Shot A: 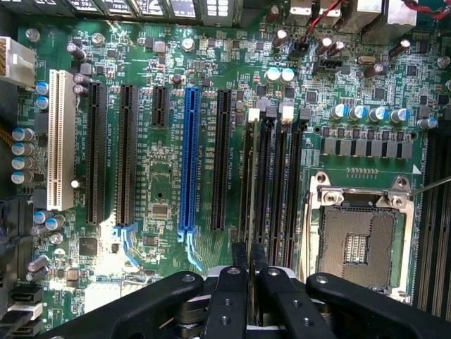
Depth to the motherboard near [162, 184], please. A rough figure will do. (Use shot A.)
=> 18 cm
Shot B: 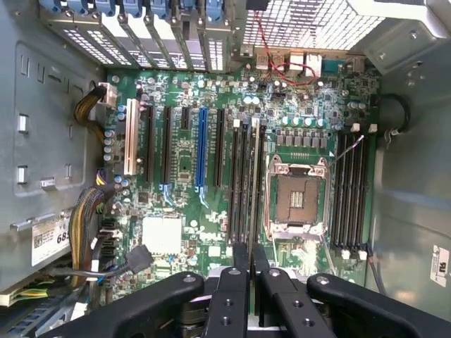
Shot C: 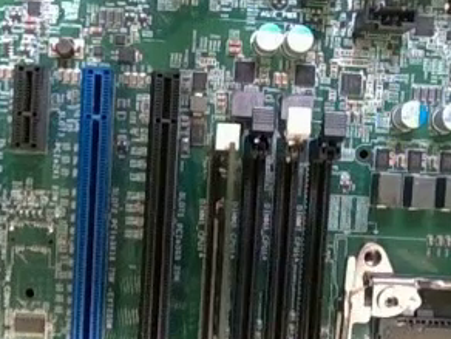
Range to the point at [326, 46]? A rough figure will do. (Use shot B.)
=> 28 cm
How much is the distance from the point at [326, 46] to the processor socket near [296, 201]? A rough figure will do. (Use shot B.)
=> 17 cm
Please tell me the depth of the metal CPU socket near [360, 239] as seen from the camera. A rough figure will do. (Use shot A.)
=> 19 cm
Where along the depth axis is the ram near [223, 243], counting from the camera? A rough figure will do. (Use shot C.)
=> 19 cm
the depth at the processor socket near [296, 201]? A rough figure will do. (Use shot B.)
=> 33 cm
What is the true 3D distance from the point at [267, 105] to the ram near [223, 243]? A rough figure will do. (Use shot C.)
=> 4 cm
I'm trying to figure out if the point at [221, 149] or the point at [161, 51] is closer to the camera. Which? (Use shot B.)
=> the point at [161, 51]
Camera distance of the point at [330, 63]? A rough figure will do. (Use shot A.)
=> 17 cm
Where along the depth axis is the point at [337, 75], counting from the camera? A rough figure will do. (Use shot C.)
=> 19 cm
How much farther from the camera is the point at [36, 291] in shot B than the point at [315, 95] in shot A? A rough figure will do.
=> 8 cm
